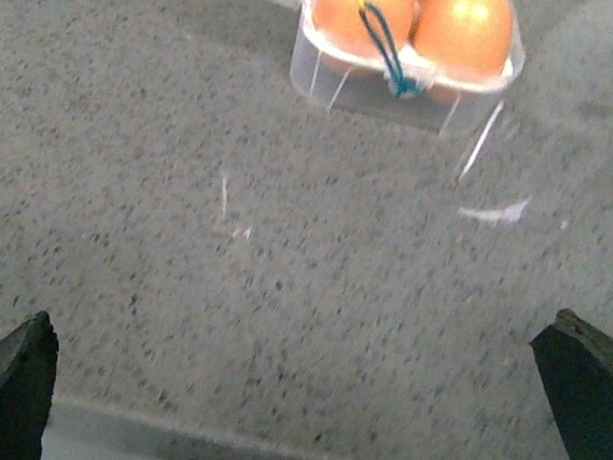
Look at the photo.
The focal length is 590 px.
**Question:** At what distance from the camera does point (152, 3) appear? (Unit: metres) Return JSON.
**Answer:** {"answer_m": 0.290}

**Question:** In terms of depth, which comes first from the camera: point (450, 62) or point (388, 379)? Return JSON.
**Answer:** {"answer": "point (388, 379)"}

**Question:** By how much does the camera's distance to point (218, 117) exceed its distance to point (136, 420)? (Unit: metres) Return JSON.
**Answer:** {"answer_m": 0.081}

